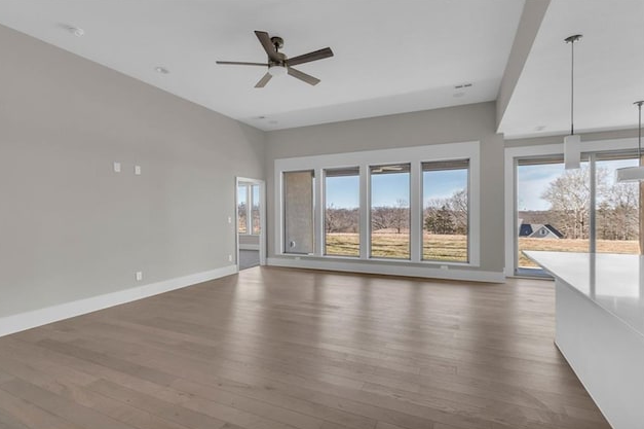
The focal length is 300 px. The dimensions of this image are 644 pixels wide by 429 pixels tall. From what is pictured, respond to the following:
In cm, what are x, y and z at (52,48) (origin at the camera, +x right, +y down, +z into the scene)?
(-322, -198, 361)

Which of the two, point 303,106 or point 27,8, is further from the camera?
point 303,106

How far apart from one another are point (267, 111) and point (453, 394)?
551cm

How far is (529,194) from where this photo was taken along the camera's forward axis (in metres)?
5.90

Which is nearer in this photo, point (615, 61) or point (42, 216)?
point (615, 61)

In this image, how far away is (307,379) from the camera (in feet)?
7.61

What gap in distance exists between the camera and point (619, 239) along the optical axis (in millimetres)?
5371

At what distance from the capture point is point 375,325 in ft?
11.2

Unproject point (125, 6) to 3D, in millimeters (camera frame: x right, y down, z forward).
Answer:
(-1900, -2009, 2916)

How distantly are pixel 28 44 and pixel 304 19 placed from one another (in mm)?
3151

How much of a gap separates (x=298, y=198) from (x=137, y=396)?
5.52 meters

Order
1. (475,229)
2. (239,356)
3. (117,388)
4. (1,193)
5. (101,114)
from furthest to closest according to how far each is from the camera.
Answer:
1. (475,229)
2. (101,114)
3. (1,193)
4. (239,356)
5. (117,388)

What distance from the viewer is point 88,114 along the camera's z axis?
400cm

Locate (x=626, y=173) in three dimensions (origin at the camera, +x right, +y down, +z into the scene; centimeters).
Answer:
(357, -48, 354)

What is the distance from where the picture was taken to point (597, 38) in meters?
2.43

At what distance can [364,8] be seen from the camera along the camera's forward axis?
2.94 meters

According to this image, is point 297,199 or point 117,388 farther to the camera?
point 297,199

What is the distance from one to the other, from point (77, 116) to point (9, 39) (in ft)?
3.00

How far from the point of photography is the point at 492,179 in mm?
5553

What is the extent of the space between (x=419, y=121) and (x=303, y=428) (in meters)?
5.67

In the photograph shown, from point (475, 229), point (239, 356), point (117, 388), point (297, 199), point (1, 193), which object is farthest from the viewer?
point (297, 199)

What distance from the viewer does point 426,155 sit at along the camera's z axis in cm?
602

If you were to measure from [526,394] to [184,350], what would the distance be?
282 cm
